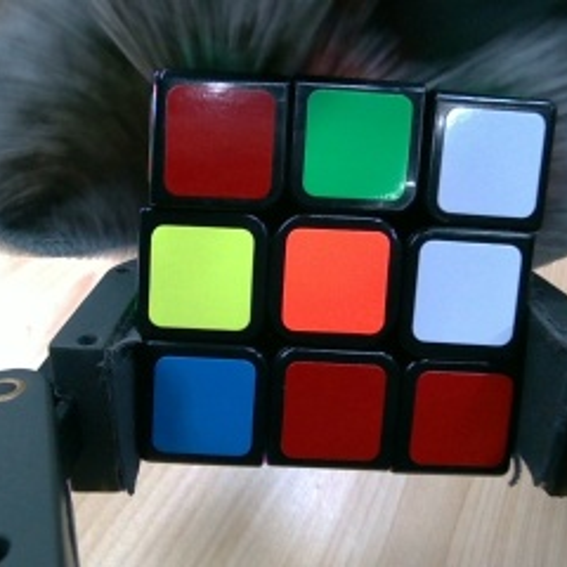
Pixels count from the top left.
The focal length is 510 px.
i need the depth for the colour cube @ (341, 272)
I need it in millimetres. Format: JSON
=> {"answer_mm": 81}
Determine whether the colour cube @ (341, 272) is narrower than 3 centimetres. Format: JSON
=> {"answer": false}
